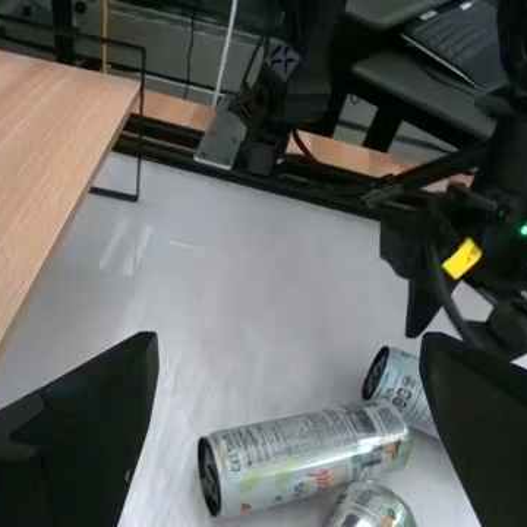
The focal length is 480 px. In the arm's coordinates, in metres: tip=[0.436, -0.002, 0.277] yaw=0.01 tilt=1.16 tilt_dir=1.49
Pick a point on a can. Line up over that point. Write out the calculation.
Can: at (274, 461)
Where the gripper would land: below the image
Offset right in the image ≈ 0.056 m
Offset up in the image ≈ 0.070 m
Image right, in the arm's axes = (cos(yaw), sin(yaw)) = (cos(0.01), sin(0.01)) = (1.000, 0.010)
Image up, in the arm's axes = (-sin(yaw), cos(yaw)) = (-0.010, 1.000)
Move = offset right × image right + offset up × image up = 0.056 × (1.000, 0.010) + 0.070 × (-0.010, 1.000) = (0.055, 0.071) m
New position = tip + move = (0.436, -0.002) + (0.055, 0.071) = (0.491, 0.069) m
Distance to move = √(0.055² + 0.071²) = 0.090 m
Already lined up (within 0.02 m)? 0.090 ≥ 0.02, so no
